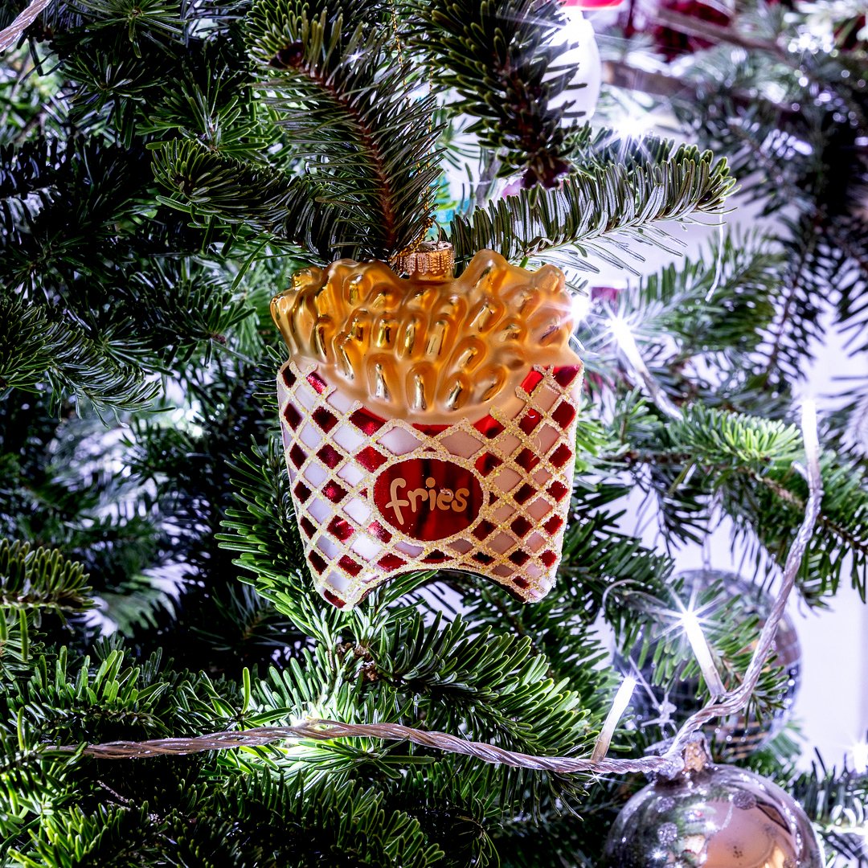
the fir branch at <595, 210>–the fries carton ornament at <427, 419> distance ... 7.9 centimetres
farthest of the glass christmas bauble at <686, 689> and the gold ornament cap at <427, 261> ... the glass christmas bauble
measured distance the gold ornament cap at <427, 261> to the glass christmas bauble at <686, 689> ... 24.3 centimetres
shallower of the fries carton ornament at <427, 419> and the surface at <178, 227> ... the fries carton ornament at <427, 419>
the fir branch at <595, 210> depth (from camera) ... 39.4 centimetres
point-to-point distance the surface at <768, 461>–the surface at <178, 227> ... 23.4 centimetres
the surface at <550, 608> distance from lens ... 48.6 centimetres
